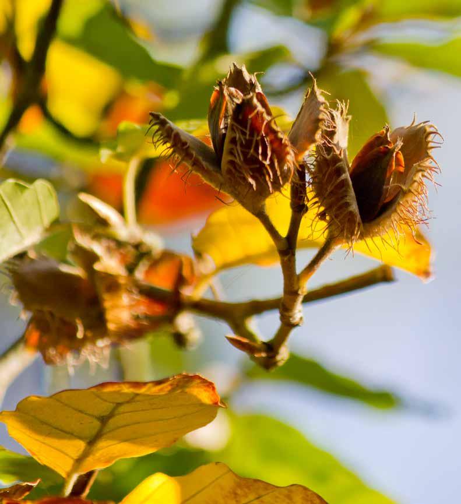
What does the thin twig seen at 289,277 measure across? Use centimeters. About 0.3 cm.
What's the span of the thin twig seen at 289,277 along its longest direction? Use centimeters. Looks like 3.2 cm.
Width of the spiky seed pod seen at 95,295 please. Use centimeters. Looks like 2.7 cm.
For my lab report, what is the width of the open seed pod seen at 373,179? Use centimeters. The open seed pod seen at 373,179: about 2.2 cm.
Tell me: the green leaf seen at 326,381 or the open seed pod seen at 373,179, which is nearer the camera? The open seed pod, it seems.
